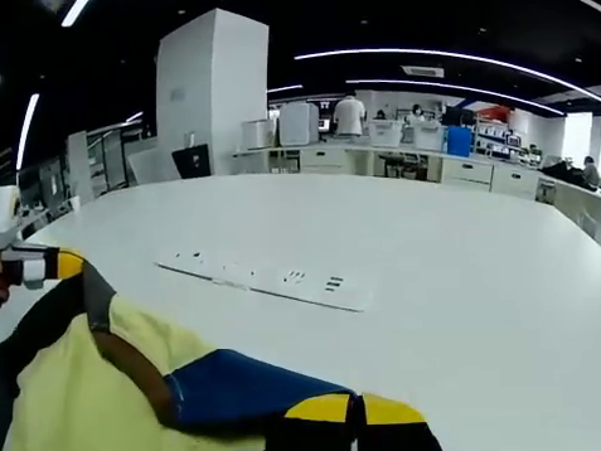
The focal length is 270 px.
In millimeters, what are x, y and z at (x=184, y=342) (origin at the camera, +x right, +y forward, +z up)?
(-91, 173, -81)

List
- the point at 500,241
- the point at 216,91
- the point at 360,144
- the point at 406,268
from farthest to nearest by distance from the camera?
the point at 216,91, the point at 360,144, the point at 500,241, the point at 406,268

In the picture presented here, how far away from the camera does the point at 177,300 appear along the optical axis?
25.4 cm

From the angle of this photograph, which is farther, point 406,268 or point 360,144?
point 360,144

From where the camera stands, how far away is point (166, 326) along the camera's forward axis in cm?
18.1

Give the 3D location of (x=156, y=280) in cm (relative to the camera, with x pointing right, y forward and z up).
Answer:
(-18.6, 30.0, -6.0)

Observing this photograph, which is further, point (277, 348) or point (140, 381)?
point (277, 348)

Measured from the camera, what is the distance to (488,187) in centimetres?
161.7

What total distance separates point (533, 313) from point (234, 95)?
3.104m

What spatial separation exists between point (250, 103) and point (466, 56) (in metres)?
3.646

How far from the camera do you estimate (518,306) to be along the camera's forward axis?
0.603 feet

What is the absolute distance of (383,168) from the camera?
4227 millimetres

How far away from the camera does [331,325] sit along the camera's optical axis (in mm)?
201

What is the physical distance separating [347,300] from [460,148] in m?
2.077

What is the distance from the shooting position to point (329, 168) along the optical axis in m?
2.184

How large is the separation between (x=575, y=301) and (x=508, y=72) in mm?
6114

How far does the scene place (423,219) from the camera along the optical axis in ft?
1.357

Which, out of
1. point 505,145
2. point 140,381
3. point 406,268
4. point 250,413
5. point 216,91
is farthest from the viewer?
point 505,145

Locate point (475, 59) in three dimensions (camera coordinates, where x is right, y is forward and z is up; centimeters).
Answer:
(284.8, 334.0, 320.0)

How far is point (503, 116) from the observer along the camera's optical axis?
441.8cm

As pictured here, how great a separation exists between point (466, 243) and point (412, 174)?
4.222m

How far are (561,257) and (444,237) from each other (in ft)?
0.675

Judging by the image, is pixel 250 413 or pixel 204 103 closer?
pixel 250 413
